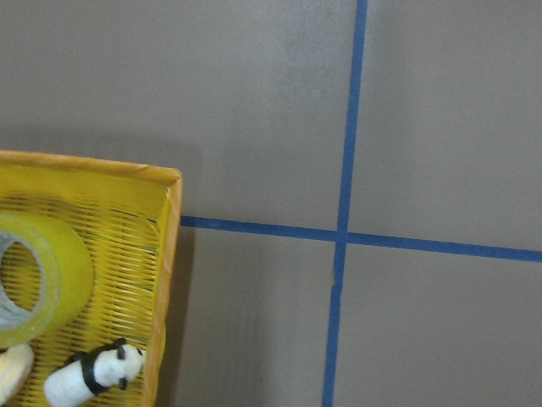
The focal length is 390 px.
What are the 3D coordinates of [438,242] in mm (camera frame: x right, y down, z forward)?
(154, 38, 363)

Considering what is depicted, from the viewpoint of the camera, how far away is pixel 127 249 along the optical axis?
37.1 cm

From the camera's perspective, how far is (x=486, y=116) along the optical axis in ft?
1.208

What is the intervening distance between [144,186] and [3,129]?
0.630 ft

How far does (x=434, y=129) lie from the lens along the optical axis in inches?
14.59

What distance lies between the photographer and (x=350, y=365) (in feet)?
1.180

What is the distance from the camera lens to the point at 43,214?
0.375m

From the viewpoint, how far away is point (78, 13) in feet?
1.315

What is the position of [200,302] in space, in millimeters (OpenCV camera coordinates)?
(-68, 95, 371)

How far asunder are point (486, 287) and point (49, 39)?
492mm

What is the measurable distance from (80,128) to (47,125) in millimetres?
35

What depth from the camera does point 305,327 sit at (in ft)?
1.195

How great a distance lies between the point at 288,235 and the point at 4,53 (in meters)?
0.347

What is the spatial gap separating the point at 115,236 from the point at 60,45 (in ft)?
0.675

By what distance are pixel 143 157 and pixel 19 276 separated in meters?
0.165

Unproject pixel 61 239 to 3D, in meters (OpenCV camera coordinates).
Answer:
(-0.185, 0.033, 0.343)

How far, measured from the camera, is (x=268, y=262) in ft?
1.216

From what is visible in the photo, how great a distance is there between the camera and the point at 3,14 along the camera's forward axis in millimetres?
406
